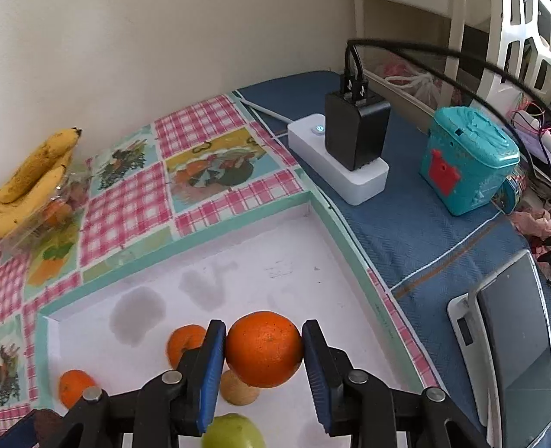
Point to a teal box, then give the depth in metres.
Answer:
[468,164], 0.184 metres

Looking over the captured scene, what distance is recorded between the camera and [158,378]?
0.243ft

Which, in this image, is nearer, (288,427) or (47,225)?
(288,427)

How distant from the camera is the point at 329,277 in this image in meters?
0.20

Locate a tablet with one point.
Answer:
(517, 352)

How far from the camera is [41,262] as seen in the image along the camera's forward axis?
9.84 inches

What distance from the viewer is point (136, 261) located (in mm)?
197

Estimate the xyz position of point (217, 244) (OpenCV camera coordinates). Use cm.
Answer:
(-4.9, 1.7, 21.7)

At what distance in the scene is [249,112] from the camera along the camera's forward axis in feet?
1.19

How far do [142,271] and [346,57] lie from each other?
237 mm

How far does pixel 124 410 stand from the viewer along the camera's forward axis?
2.33 inches

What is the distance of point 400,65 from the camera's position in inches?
14.89

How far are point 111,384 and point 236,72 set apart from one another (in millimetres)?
468

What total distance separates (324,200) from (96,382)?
25.1 centimetres

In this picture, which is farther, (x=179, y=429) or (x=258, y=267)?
(x=258, y=267)

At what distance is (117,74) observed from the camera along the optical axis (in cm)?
31.8

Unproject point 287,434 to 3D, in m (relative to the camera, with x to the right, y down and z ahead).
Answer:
(0.010, 0.138, 0.135)

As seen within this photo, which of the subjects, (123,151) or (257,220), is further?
(123,151)

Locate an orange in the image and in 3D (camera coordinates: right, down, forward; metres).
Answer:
(263, 348), at (-0.005, 0.052, 0.103)

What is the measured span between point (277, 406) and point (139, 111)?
17.76 inches
